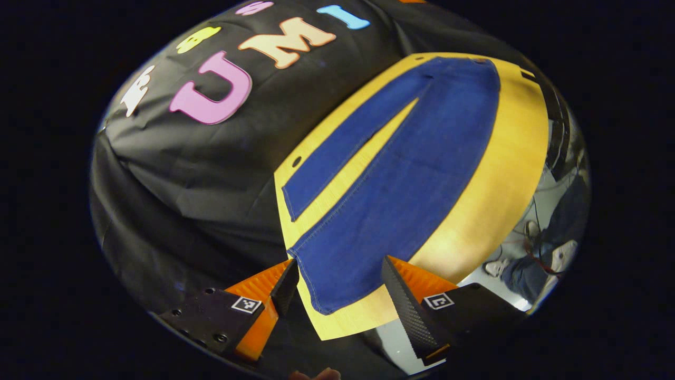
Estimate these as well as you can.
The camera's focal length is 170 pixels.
### Say which is nearer to the lens: pixel (326, 257) or pixel (295, 196).
Of pixel (326, 257) and pixel (295, 196), the shallower in depth is pixel (326, 257).

### Say which is nearer to the lens: pixel (474, 252) or pixel (403, 245).
Of pixel (474, 252) and pixel (403, 245), the shallower in depth is pixel (474, 252).

### Say which is nearer to the lens: pixel (308, 263) or pixel (465, 179).
Of pixel (308, 263) and pixel (465, 179), the shallower in depth is pixel (465, 179).

### How far into the scene is pixel (424, 160), counting from the camera?
From the lens, pixel (424, 160) is about 26.6 centimeters away.

